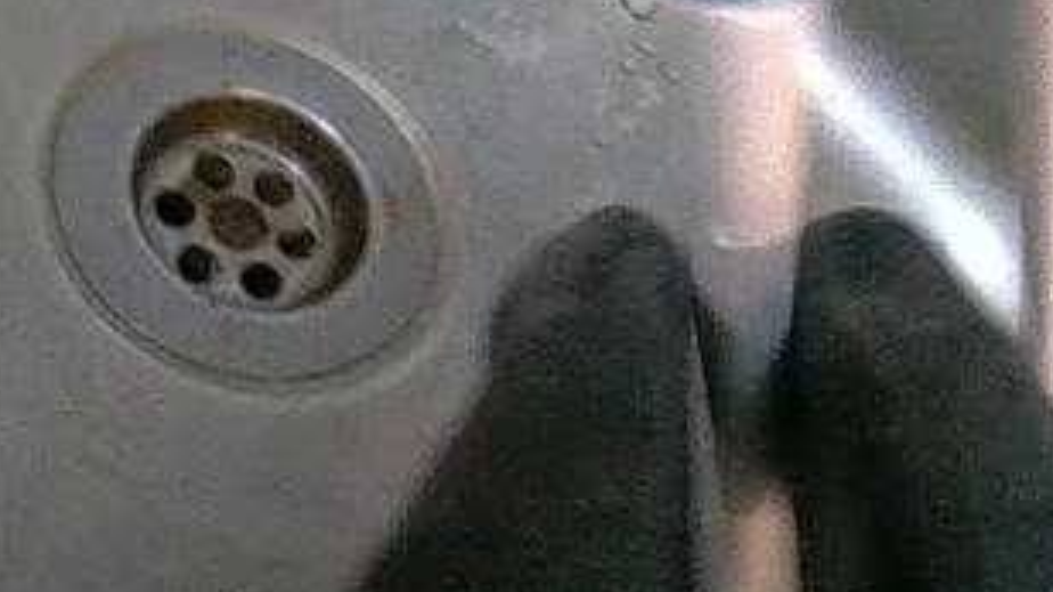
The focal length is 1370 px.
Prompt: Is the drain at (234, 183)'s width bigger than 12 cm? (yes/no)
Response: No.

